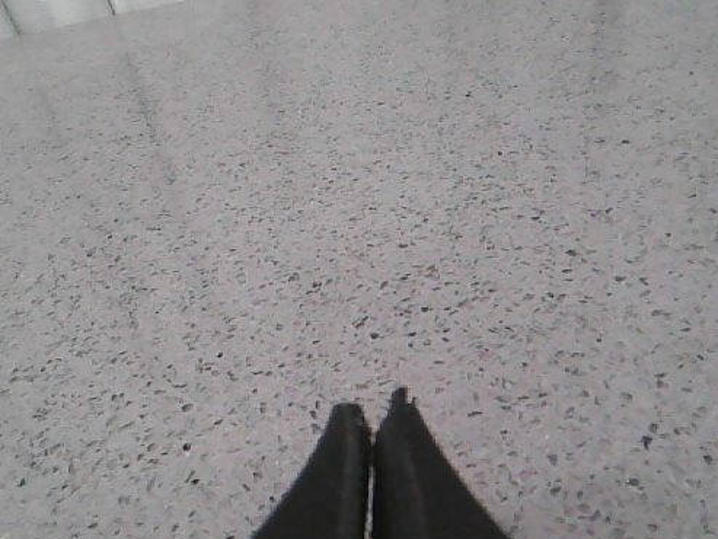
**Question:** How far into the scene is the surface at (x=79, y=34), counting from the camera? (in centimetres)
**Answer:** 50.7

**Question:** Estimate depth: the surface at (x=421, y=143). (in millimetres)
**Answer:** 294

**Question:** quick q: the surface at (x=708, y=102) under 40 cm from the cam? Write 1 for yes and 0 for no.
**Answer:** 1

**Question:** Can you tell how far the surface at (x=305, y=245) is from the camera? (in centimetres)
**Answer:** 24.9

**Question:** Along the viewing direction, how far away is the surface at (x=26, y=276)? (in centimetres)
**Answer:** 26.3

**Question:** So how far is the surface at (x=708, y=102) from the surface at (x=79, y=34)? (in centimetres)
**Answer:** 41.5

